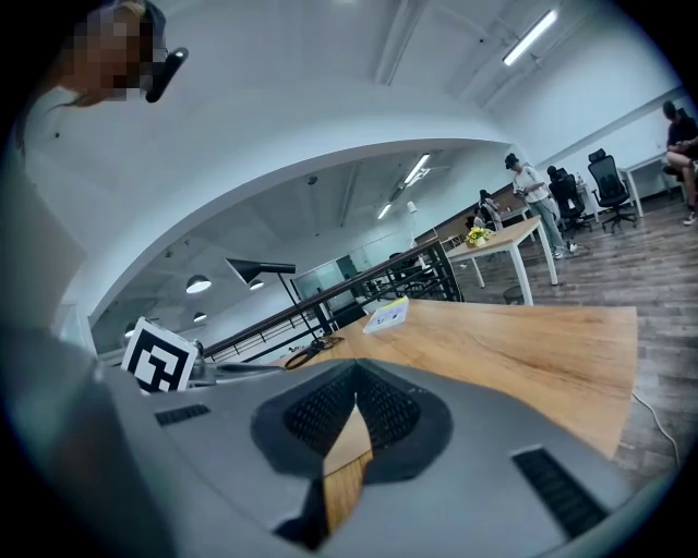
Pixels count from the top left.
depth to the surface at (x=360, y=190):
185.7 inches
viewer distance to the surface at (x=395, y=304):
32.9 inches
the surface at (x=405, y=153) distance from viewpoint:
140.5 inches
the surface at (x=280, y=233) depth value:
209.6 inches
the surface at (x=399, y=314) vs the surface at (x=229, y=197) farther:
the surface at (x=229, y=197)
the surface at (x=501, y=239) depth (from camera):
43.3 inches
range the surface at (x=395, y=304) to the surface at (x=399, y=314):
6.8 inches
